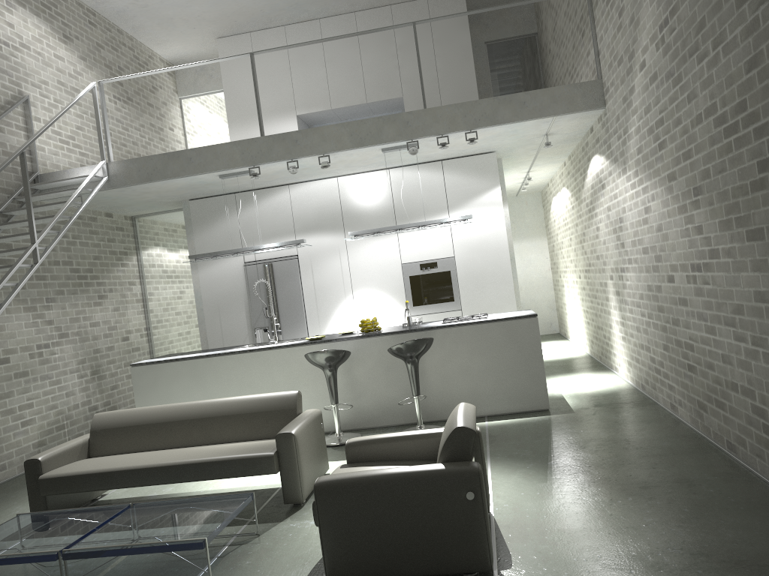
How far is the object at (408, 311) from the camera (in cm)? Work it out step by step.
Endpoints: (407, 300), (407, 326)
Physical size ≈ 29.0 cm
Size in pixels = 326 - 300 = 26 px
Focal length ≈ 670 px
Depth = focal length · physical size / size in pixels = 670 · 29.0 / 26 = 747.3 cm
